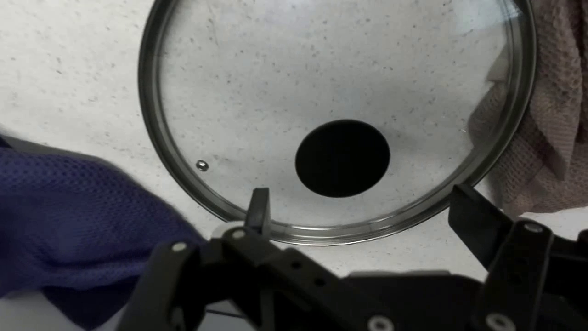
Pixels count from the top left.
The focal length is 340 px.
Camera-to-spot at (523, 153) range?
25.9 centimetres
Camera-to-spot at (172, 126) range?
26.4 centimetres
Camera-to-dark blue cloth @ (77, 220) range?
28.4 centimetres
Camera-to-spot at (351, 82) range?
24.4 centimetres
Camera-to-spot at (437, 266) range?
37.1 centimetres
